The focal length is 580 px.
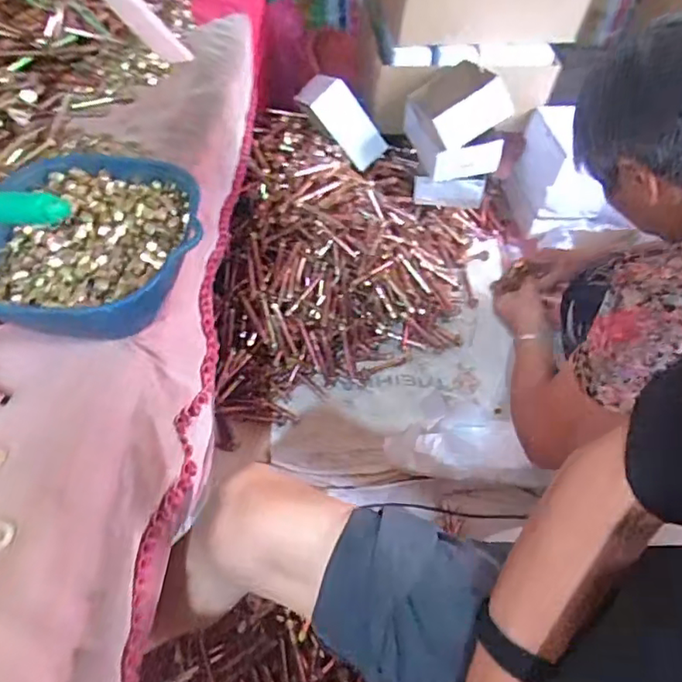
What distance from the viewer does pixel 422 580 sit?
52.5 centimetres

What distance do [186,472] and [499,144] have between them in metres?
0.837

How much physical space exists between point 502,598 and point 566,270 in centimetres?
68.9

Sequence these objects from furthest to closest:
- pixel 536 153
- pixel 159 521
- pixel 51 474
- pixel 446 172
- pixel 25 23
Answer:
pixel 536 153, pixel 446 172, pixel 25 23, pixel 159 521, pixel 51 474

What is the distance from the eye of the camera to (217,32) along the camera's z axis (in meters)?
0.964

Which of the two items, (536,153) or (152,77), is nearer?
(152,77)

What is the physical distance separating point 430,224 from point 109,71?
2.242ft

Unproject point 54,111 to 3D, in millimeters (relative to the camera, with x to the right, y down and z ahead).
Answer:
(-407, -326, 812)

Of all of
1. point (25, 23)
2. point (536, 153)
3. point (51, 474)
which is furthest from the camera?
point (536, 153)

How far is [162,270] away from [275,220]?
504 mm

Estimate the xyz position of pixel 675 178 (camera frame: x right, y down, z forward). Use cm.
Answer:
(36.3, -17.7, 64.0)

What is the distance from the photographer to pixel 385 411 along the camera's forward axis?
1.057m

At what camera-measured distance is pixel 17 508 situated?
460 mm

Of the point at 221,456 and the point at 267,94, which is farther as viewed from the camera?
the point at 267,94

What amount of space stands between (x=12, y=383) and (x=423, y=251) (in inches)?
33.66

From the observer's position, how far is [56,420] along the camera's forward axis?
20.04 inches

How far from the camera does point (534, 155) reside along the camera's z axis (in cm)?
127.0

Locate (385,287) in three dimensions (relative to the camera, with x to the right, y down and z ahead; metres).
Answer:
(0.085, -0.102, 1.109)

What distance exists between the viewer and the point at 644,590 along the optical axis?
1.171ft

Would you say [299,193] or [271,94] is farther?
[271,94]

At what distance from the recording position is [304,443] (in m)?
1.019

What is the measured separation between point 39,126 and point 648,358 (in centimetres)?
82.0

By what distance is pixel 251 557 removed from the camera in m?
0.567
